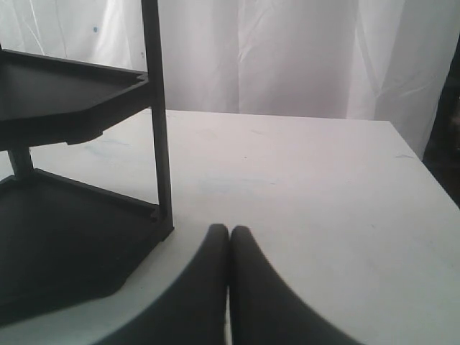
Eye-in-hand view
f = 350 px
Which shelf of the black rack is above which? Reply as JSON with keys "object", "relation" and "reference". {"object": "upper shelf", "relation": "above", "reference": "lower shelf"}
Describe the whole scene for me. A white tabletop fills most of the view, with a pale, slightly wrinkled sheet hanging behind it. A black two-level rack stands on the left, and its visible shelf surfaces look empty. Dark gripper fingers reach in from the bottom edge.
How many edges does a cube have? 12 edges
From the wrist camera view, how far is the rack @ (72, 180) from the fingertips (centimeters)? 39.4 cm
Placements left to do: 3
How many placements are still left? There are 3 placements left.
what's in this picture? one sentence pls A wrist-camera view of a white table with a black tiered rack on the left and dark gripper fingers at the bottom.
